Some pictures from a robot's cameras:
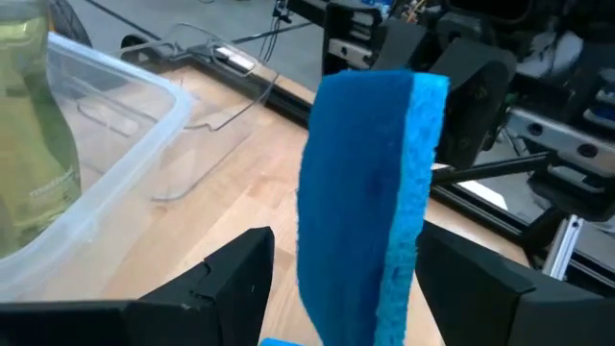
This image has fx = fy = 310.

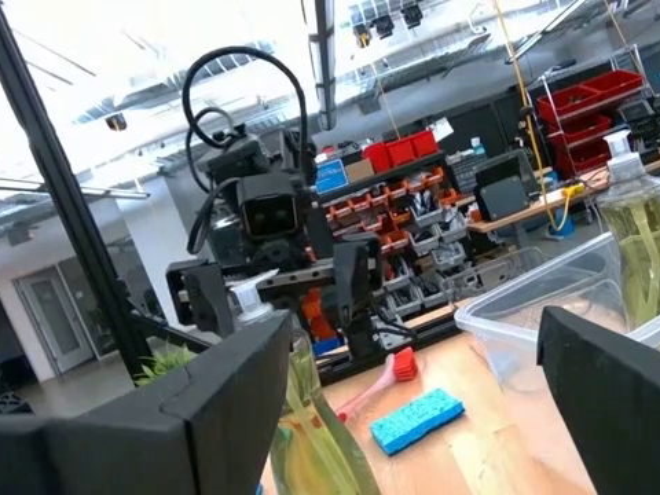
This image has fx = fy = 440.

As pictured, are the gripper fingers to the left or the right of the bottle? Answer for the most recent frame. left
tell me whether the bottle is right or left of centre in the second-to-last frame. left
